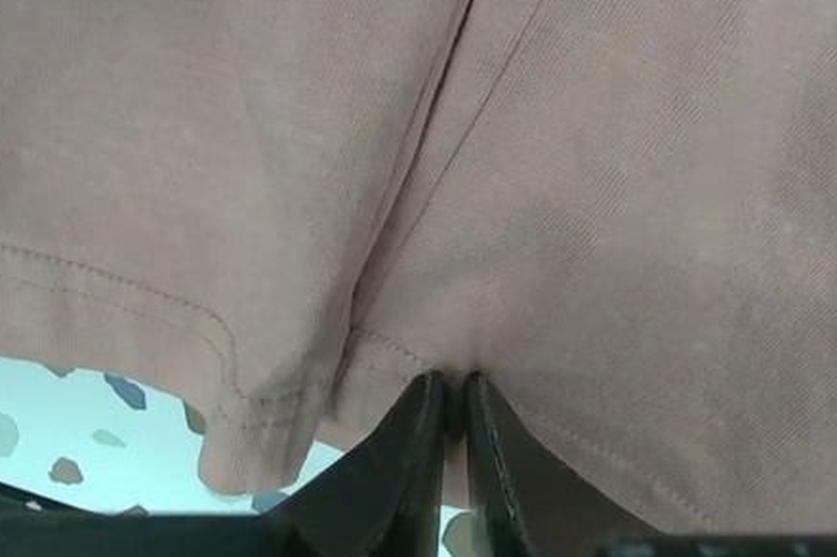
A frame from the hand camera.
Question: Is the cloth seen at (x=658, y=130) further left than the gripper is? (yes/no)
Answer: No

